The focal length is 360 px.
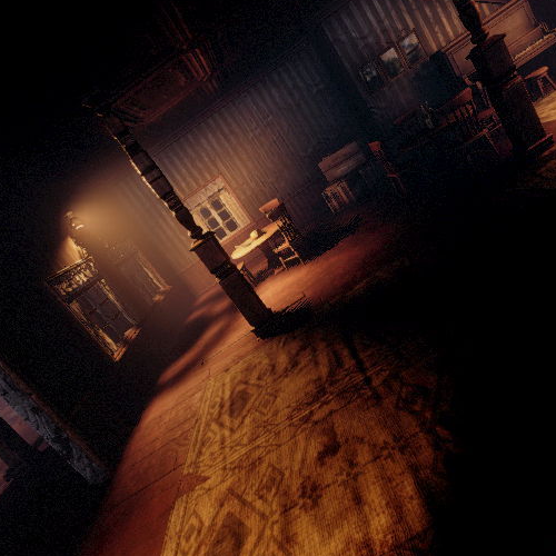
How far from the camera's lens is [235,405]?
412cm

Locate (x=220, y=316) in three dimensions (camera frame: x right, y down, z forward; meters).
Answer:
(-1.17, 0.76, 7.37)

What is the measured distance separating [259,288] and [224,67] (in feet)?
14.5

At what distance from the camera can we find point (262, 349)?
4.87 metres

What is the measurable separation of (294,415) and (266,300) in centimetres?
328

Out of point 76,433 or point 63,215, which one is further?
point 63,215

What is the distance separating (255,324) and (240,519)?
269 cm

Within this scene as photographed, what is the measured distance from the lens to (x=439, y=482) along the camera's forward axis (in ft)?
6.90

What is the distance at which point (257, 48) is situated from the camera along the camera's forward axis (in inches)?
270

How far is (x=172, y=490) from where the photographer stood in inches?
141

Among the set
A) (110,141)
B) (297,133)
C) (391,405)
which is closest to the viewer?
(391,405)

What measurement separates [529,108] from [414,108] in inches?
115

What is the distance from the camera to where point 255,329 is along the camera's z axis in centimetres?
521

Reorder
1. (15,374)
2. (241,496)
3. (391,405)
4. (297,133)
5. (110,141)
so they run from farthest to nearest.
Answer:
(297,133)
(110,141)
(15,374)
(241,496)
(391,405)

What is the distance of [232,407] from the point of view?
13.5 ft

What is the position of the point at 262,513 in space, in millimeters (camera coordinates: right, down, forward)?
(-108, 1669, 2691)

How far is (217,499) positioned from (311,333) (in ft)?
6.49

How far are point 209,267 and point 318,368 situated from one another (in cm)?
211

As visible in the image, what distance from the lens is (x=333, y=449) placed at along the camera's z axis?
9.05 feet

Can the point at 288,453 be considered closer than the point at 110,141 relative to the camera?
Yes

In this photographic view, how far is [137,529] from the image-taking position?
11.3ft

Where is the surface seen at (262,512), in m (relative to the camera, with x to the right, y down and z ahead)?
(-0.11, 1.67, 2.70)

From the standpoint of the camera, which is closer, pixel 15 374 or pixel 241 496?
pixel 241 496
